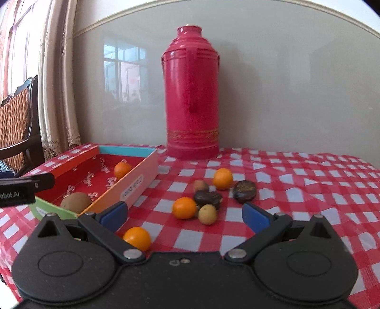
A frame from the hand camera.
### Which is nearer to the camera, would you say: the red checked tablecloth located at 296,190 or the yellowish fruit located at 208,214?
the yellowish fruit

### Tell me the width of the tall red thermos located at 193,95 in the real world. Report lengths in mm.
137 mm

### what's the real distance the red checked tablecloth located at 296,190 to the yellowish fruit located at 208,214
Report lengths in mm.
188 mm

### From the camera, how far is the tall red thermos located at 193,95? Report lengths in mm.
374 mm

